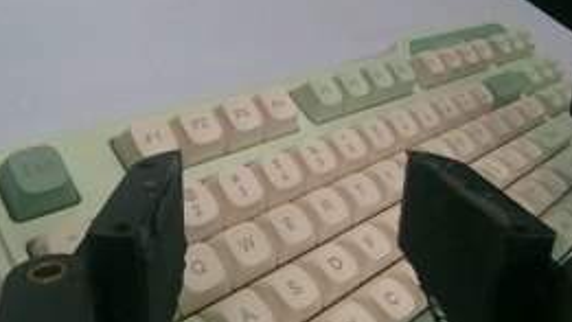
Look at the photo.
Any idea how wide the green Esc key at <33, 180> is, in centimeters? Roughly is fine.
2
